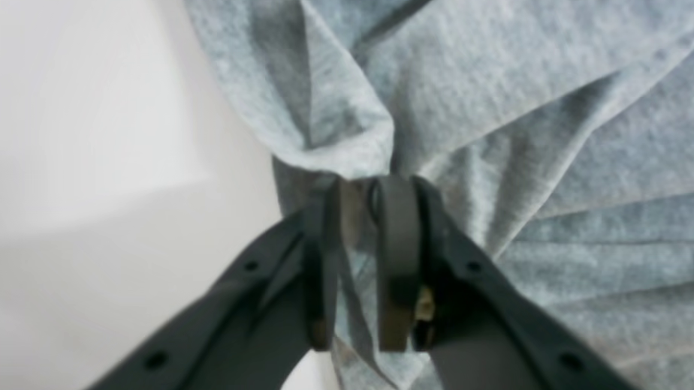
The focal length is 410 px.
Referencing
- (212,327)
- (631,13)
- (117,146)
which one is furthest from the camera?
(117,146)

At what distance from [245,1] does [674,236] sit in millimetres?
166

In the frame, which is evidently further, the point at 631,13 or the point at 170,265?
the point at 170,265

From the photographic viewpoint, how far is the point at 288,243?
93 mm

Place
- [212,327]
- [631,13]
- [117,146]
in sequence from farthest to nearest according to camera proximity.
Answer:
[117,146], [631,13], [212,327]

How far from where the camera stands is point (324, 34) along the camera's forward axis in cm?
13.3

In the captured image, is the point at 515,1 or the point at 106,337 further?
the point at 106,337

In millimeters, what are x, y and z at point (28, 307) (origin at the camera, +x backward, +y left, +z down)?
(-219, 168, 60)

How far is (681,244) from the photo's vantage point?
0.436 feet

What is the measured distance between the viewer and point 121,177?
18.4 centimetres

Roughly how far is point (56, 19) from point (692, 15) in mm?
226

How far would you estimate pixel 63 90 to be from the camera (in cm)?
18.1

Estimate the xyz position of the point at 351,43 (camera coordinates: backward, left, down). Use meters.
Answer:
(-0.139, -0.002, -0.049)

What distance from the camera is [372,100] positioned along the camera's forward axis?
134mm

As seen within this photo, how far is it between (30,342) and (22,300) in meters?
0.027

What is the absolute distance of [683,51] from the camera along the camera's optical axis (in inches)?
4.92

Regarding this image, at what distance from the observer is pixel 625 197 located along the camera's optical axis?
0.424 ft

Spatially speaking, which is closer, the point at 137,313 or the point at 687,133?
the point at 687,133

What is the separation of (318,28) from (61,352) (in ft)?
0.719

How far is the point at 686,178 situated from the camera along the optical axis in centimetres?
13.0

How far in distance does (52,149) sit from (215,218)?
8.2 centimetres

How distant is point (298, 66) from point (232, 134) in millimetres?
43

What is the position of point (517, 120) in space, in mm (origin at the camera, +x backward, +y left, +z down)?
(-132, -56, -24)
